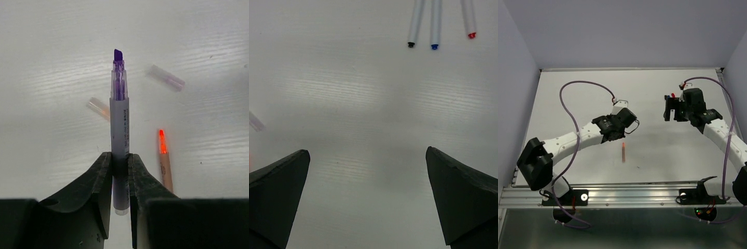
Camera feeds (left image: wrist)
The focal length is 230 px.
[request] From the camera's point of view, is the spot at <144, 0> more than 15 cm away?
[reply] yes
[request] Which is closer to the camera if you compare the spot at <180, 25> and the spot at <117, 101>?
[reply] the spot at <117, 101>
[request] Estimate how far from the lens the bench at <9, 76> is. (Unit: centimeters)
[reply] approx. 26.2 cm
